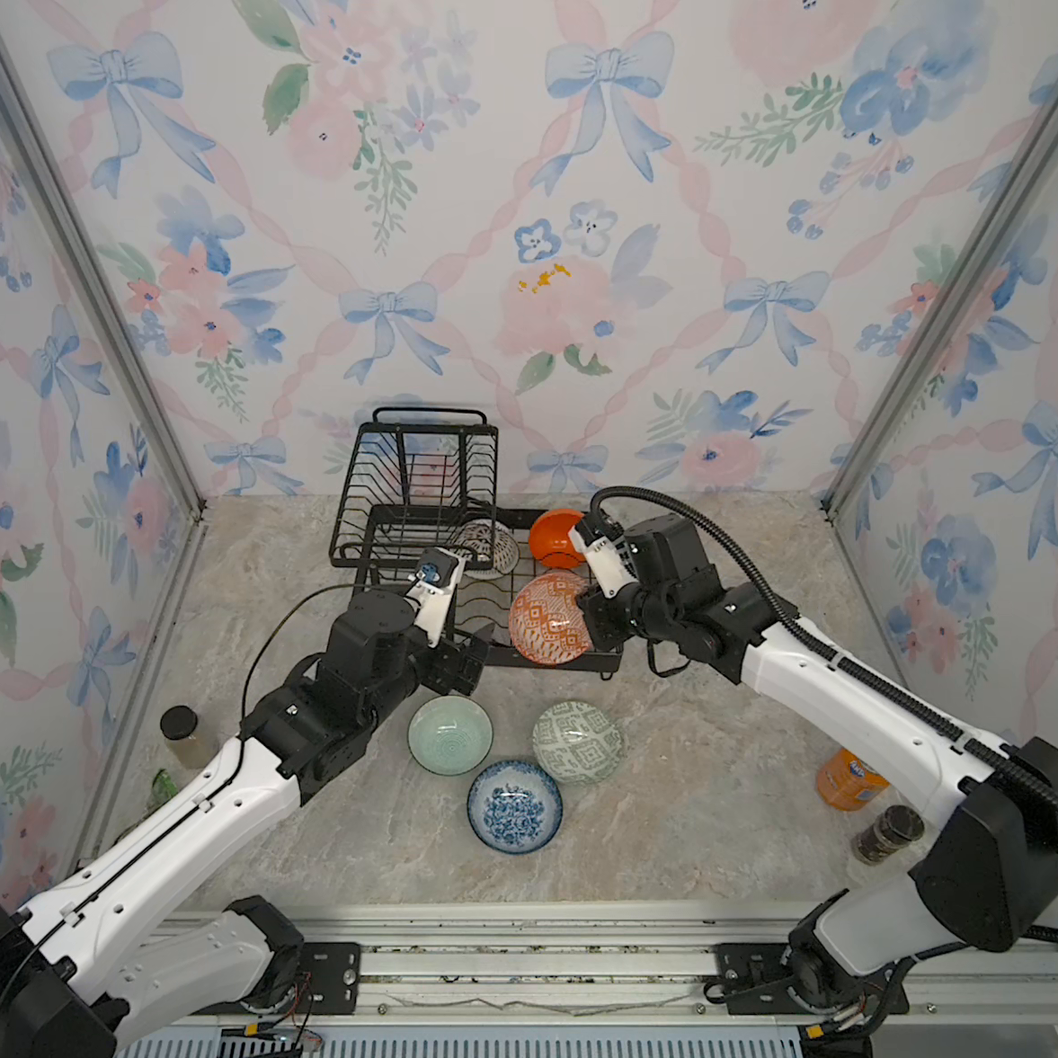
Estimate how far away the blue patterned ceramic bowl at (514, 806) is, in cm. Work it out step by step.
True size ≈ 12.0 cm
Endpoints: (480, 772), (549, 841)
Size in pixels = √((549 − 480)² + (841 − 772)²) = 98 px
Focal length ≈ 670 px
Distance from the camera = focal length × true size ÷ size in pixels = 670 × 12.0 ÷ 98 = 82.0 cm
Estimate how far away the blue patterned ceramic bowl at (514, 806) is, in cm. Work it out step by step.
True size ≈ 12.2 cm
Endpoints: (480, 841), (549, 772)
Size in pixels = √((549 − 480)² + (841 − 772)²) = 98 px
Distance from the camera = focal length × true size ÷ size in pixels = 670 × 12.2 ÷ 98 = 83.4 cm
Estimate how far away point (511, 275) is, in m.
0.949
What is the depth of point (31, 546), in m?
0.812
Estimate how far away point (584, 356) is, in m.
1.050
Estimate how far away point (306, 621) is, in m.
1.069
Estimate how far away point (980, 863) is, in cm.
42.7
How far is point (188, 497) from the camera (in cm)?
122.6
